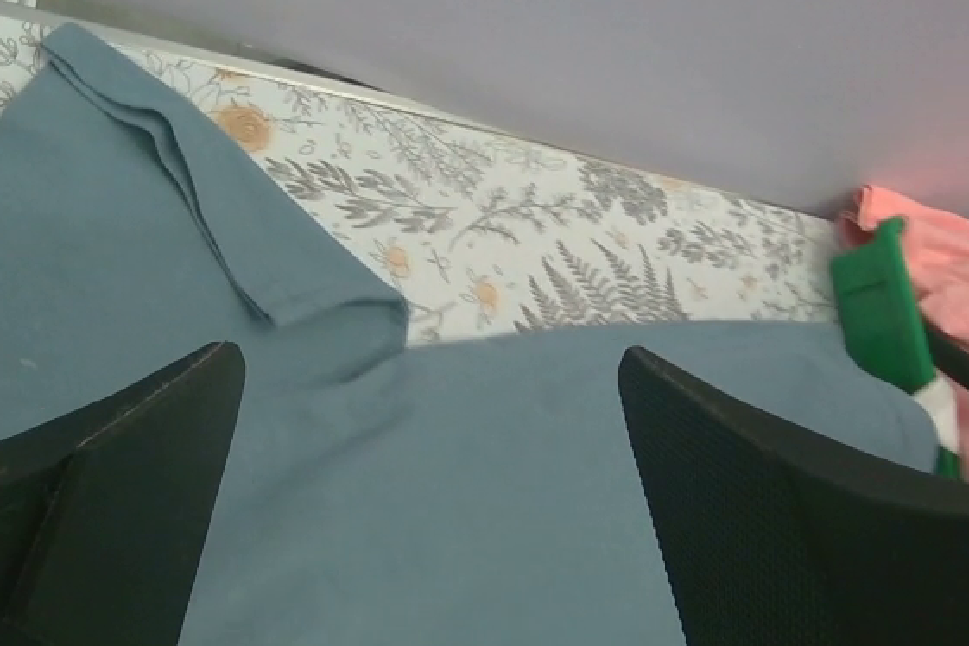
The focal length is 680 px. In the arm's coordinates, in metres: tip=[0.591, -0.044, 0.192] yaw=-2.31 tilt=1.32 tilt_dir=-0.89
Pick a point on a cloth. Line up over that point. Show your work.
Cloth: pixel (432, 513)
Spot straight below the gripper: (231, 457)
Offset right in the image ≈ 0.097 m
Offset up in the image ≈ -0.019 m
Image right, in the arm's axes = (cos(yaw), sin(yaw)) = (cos(-2.31), sin(-2.31)) = (-0.674, -0.739)
Image up, in the arm's axes = (-sin(yaw), cos(yaw)) = (0.739, -0.674)
Move = offset right * image right + offset up * image up = 0.097 * (-0.674, -0.739) + (-0.019) * (0.739, -0.674) = (-0.079, -0.059) m
New position = tip + move = (0.591, -0.044) + (-0.079, -0.059) = (0.512, -0.103) m
Length of the move = sqrt((-0.079)^2 + (-0.059)^2) = 0.099 m
Already lined up (within 0.02 m)? 0.099 >= 0.02, so no
